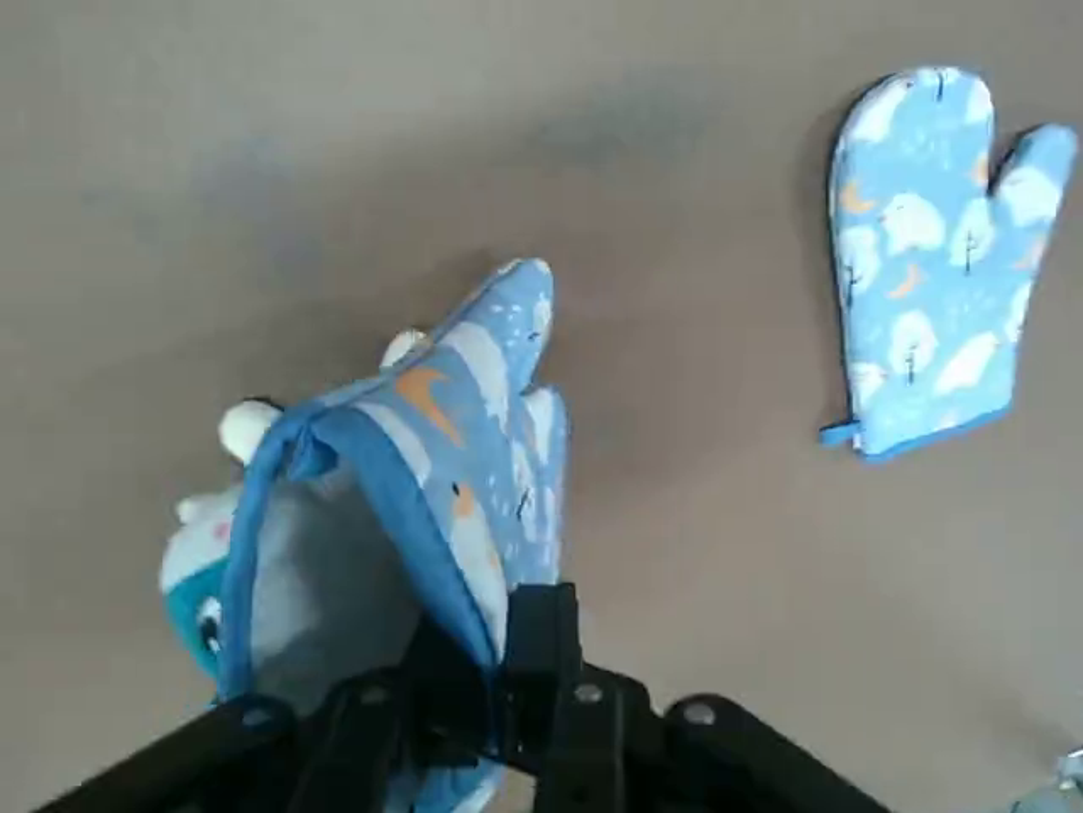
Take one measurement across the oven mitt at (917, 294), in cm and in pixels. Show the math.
Actual size ≈ 25.5 cm
Edges: (875, 459), (974, 77)
Apparent size = √((974 - 875)² + (459 - 77)²) = 395 px
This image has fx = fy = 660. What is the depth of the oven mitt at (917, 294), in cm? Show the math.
Depth = focal length · actual size / apparent size = 660 · 25.5 / 395 = 42.6 cm
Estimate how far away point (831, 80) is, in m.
0.38
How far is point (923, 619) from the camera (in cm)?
61.0
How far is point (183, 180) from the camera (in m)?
0.33
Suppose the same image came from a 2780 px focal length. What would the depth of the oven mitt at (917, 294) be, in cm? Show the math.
Depth = focal length · actual size / apparent size = 2780 · 25.5 / 395 = 179.5 cm
